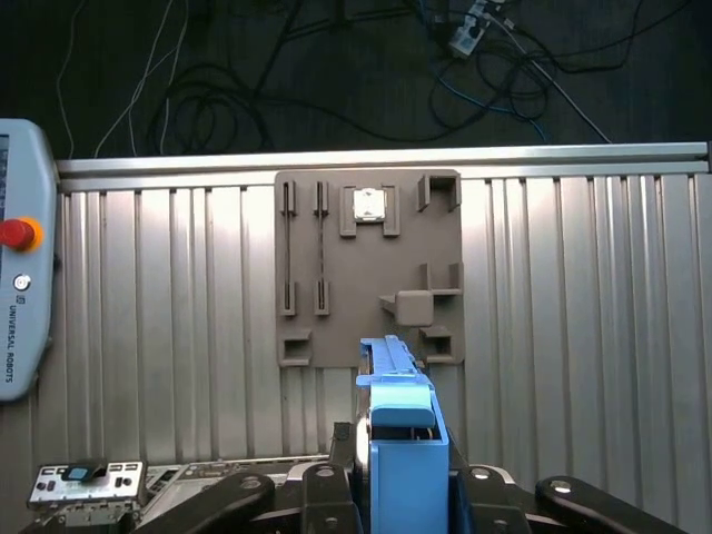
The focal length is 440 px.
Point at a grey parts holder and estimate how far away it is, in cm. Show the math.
Position in the image: (369, 239)
Opposite edges: (276, 270), (462, 266)
Span in pixels = sqrt((462 - 276)**2 + (270 - 266)**2) = 186 px
Physical span ~ 19.8 cm
Distance = focal length * physical span / span in pixels = 440 * 19.8 / 186 = 46.8 cm
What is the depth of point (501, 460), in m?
0.485
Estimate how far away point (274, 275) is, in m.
0.488
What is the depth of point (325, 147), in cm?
129.0
